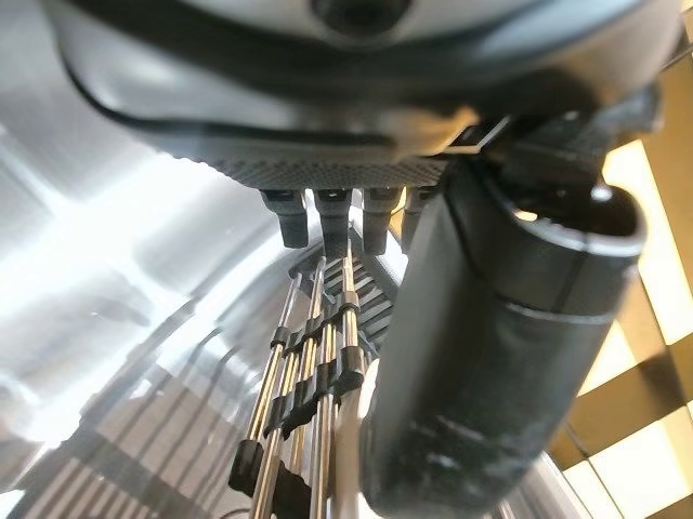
Would you say the spot at 395,335 is behind the spot at 652,62, depth-wise, from the camera's view? Write 1 for yes and 0 for no. -> 1
Find the distance between the spot at 116,85 and the camera. Round it. -> 2in
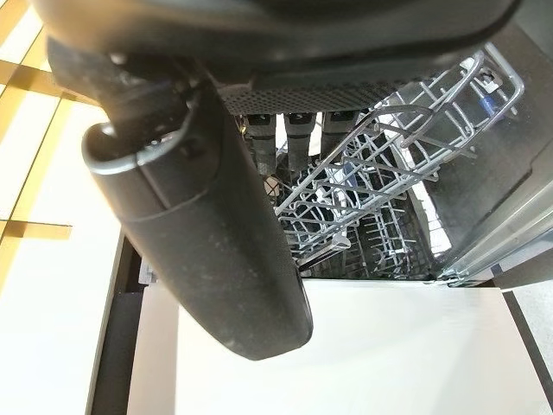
Would you say the spot at 413,260 is behind the spot at 116,371, depth-wise, from the camera's view? Write 1 for yes and 0 for no. -> 1
Find the distance between the spot at 100,341 and the camera. Round it. -> 9in
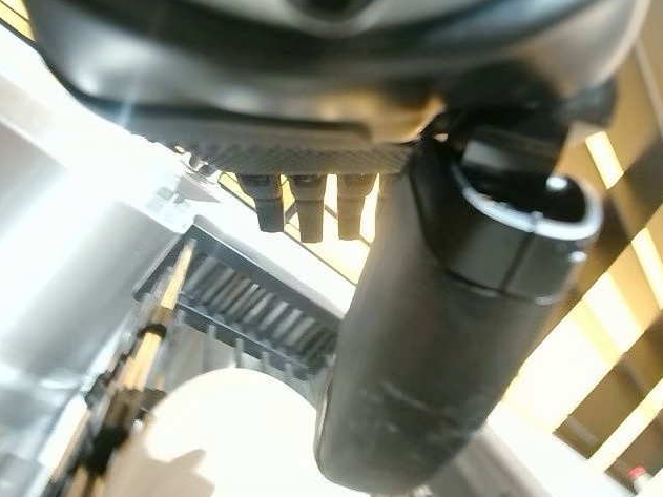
Would you say the spot at 244,256 is behind the spot at 220,158, depth-wise, from the camera's view? Write 1 for yes and 0 for no. -> 1
Find the distance between the spot at 509,367 and the camera. Round it. -> 2in
